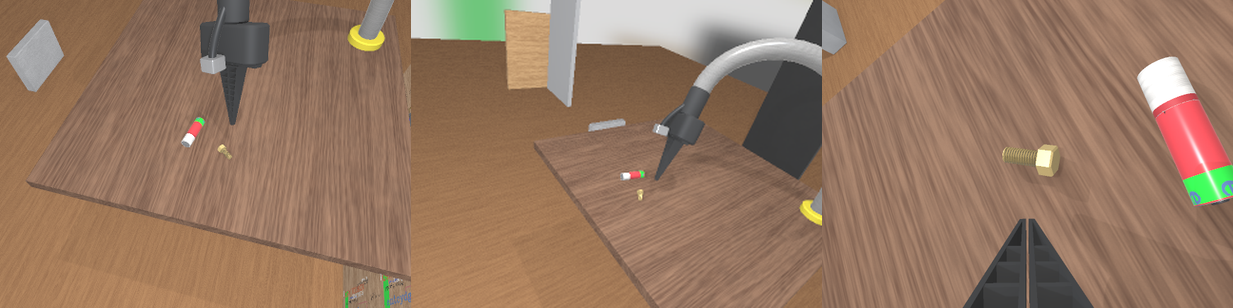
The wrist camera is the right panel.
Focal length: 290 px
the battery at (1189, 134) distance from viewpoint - 12.8 cm
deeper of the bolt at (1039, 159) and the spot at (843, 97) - the spot at (843, 97)
